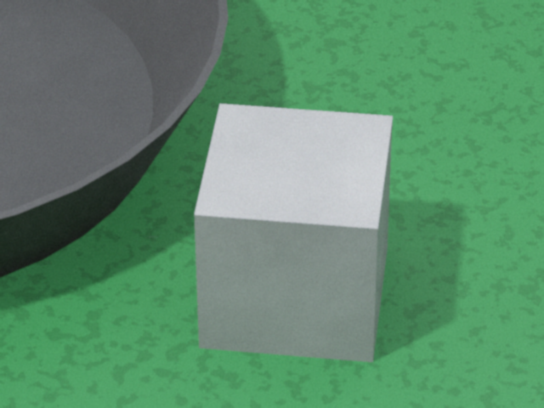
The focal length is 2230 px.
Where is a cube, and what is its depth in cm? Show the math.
Pixel: (293, 232)
Opposite edges: (282, 354), (299, 109)
Size in the image = √((299 − 282)² + (354 − 109)²) = 246 px
Real size ≈ 7.7 cm
Depth = focal length × real size ÷ size in the image = 2230 × 7.7 ÷ 246 = 69.8 cm
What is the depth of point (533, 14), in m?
0.836
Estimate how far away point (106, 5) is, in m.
0.830
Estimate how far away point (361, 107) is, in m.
0.793
